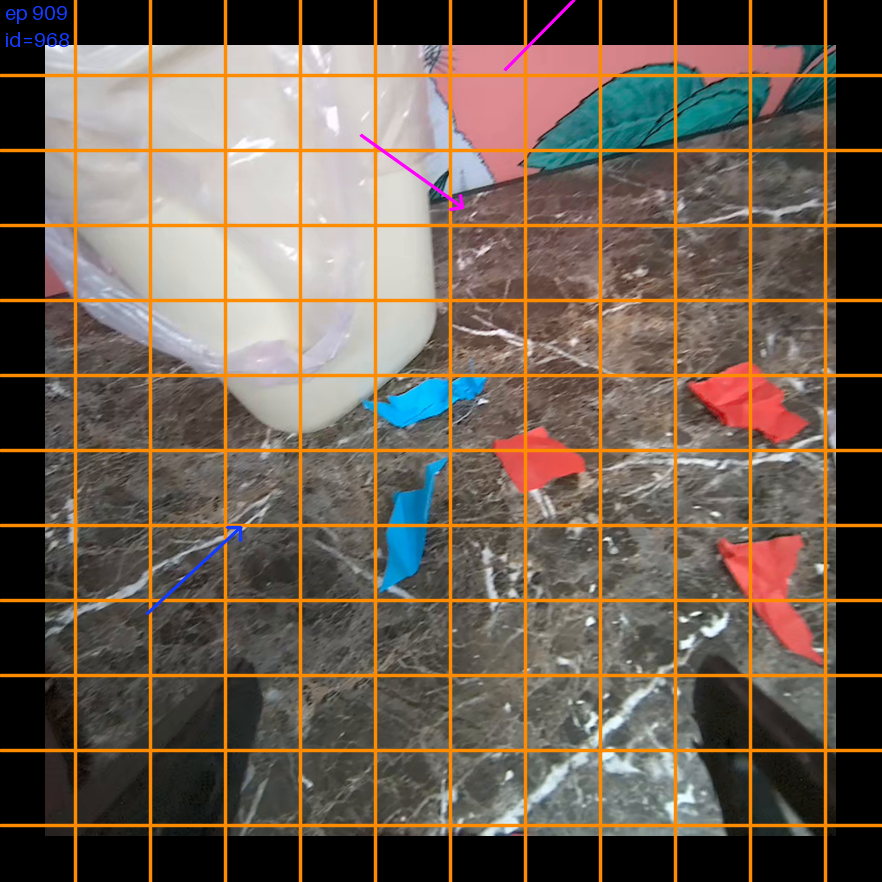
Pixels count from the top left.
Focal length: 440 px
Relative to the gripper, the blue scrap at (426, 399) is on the left.
